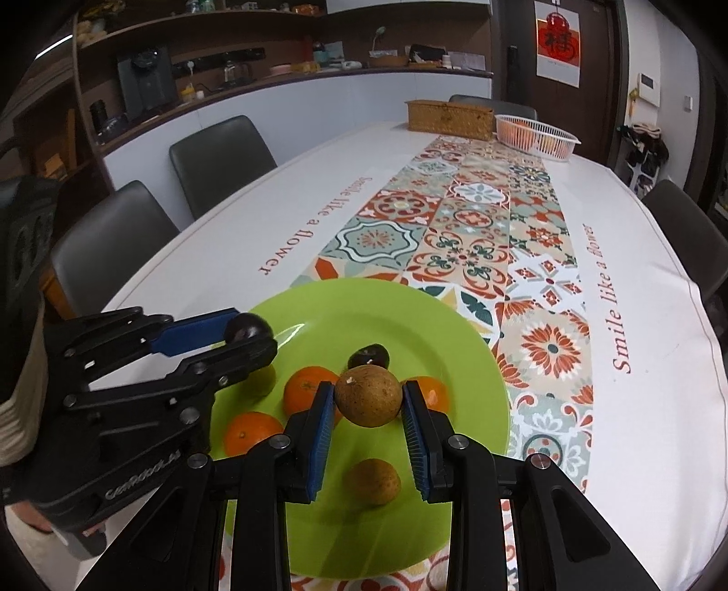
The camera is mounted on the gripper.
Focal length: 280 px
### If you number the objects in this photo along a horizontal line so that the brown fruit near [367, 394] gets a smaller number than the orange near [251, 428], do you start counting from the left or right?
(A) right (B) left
A

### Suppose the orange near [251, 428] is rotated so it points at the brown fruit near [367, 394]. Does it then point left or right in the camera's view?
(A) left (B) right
B

